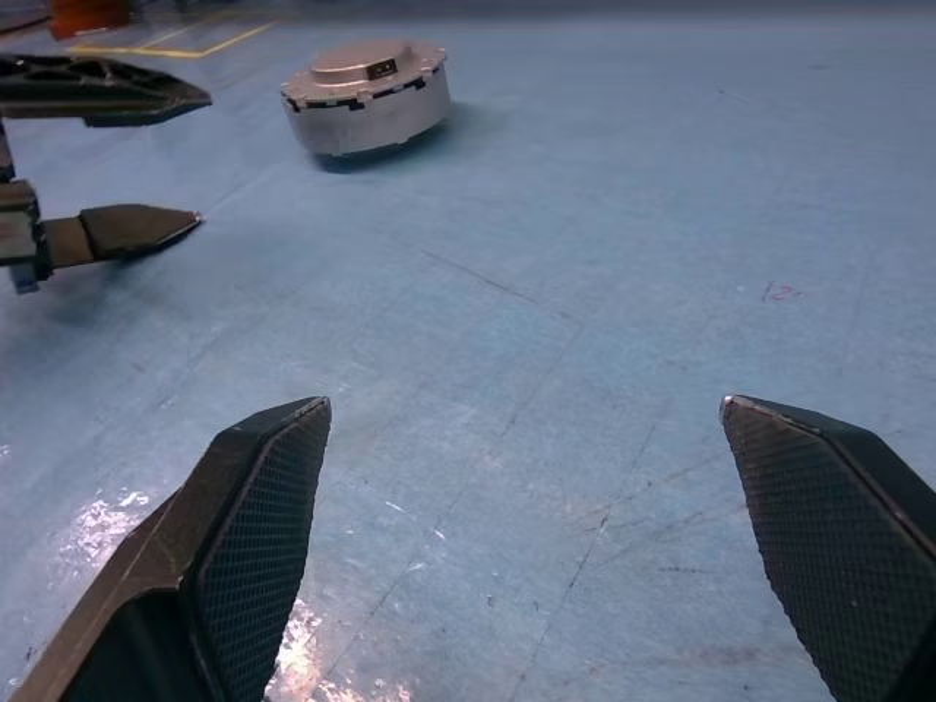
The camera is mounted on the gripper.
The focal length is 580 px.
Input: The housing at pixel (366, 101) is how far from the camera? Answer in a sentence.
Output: The distance from the camera to the housing at pixel (366, 101) is 29.8 centimetres.
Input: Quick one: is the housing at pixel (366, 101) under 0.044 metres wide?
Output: no
